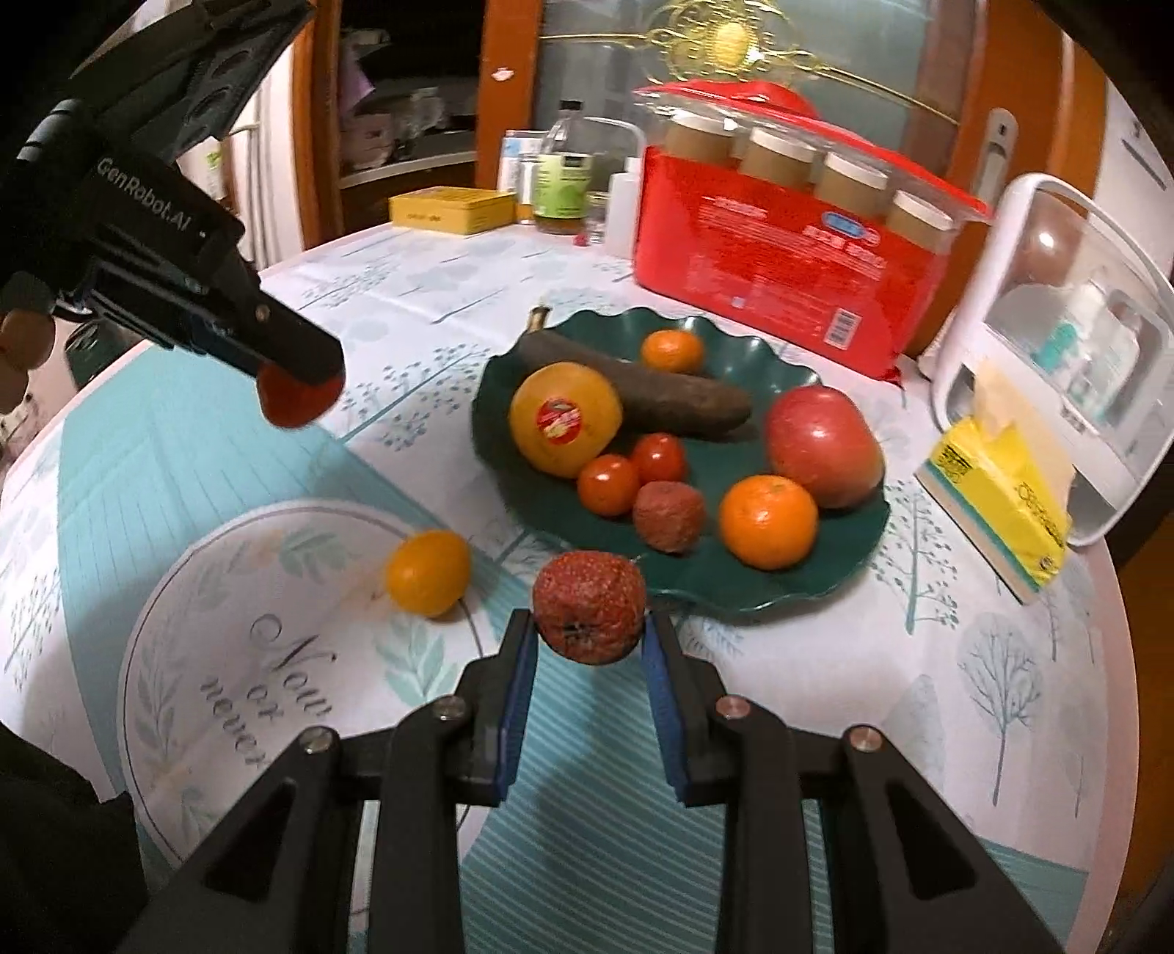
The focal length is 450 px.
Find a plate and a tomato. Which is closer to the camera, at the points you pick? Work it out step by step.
Plate: at (706, 577), depth ~ 18.5 cm
Tomato: at (658, 455), depth ~ 21.0 cm
Comparison: 18.5 < 21.0
Closer: plate
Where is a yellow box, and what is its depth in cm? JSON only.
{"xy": [454, 210], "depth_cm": 49.3}
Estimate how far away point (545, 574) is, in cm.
11.8
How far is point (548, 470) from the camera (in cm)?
21.0
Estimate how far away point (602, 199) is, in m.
0.476
